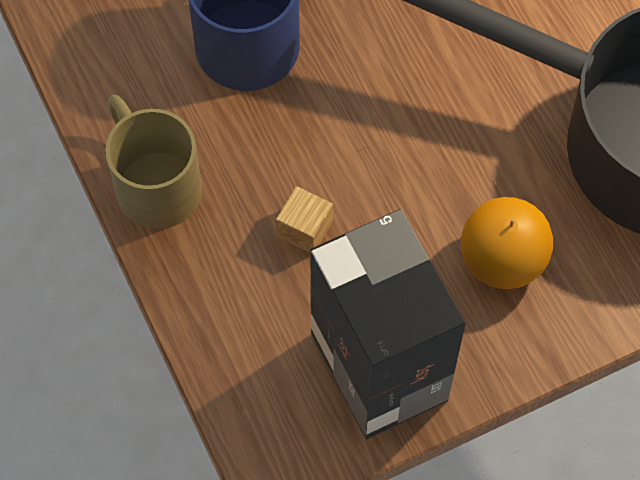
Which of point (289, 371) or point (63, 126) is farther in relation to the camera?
point (63, 126)

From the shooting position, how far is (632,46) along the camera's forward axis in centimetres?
136.5

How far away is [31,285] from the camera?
2249 mm

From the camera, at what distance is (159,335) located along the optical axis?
4.277 feet

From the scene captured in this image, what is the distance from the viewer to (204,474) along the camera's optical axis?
2141 millimetres

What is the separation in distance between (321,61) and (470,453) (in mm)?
885

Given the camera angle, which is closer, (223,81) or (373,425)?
(373,425)

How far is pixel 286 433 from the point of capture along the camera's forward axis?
1271 mm

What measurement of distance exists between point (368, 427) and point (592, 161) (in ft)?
0.91

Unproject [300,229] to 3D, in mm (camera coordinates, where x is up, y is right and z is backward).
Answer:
(8, -15, -1304)

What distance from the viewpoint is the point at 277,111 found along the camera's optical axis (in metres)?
1.39

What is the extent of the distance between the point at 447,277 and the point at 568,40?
247mm

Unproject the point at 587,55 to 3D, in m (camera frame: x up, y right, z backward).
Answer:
(0.145, 0.211, -1.298)

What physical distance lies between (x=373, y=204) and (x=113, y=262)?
3.187 ft

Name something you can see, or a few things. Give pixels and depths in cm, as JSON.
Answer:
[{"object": "box", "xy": [384, 323], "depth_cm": 112.7}]

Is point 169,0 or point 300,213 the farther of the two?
point 169,0

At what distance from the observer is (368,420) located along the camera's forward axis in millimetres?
1224

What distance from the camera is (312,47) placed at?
141.1 cm
